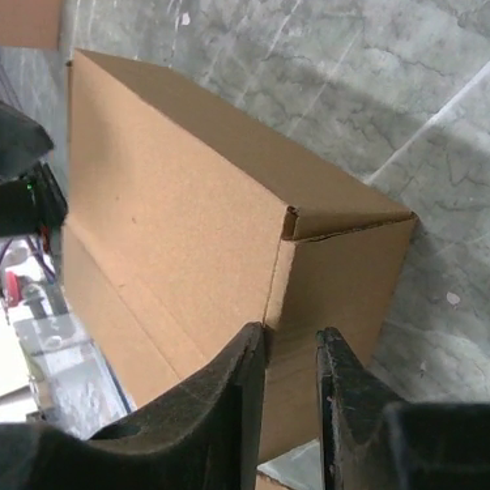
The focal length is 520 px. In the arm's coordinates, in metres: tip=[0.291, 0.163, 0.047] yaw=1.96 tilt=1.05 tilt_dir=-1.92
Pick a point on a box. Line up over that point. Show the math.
Box: at (209, 226)
Going straight down, the gripper lands at: (329, 323)
Error right in the picture ≈ -0.032 m
Error up in the picture ≈ 0.026 m
Picture right, in the arm's axes = (cos(yaw), sin(yaw)) = (cos(1.96), sin(1.96)) = (-0.379, 0.925)
Picture up, in the arm's axes = (-sin(yaw), cos(yaw)) = (-0.925, -0.379)
Move = error right * picture right + error up * picture up = -0.032 * (-0.379, 0.925) + 0.026 * (-0.925, -0.379) = (-0.012, -0.039) m
New position = tip + move = (0.291, 0.163) + (-0.012, -0.039) = (0.279, 0.124) m
Distance to move = sqrt((-0.012)^2 + (-0.039)^2) = 0.041 m
Already lined up (within 0.02 m)? 0.041 >= 0.02, so no
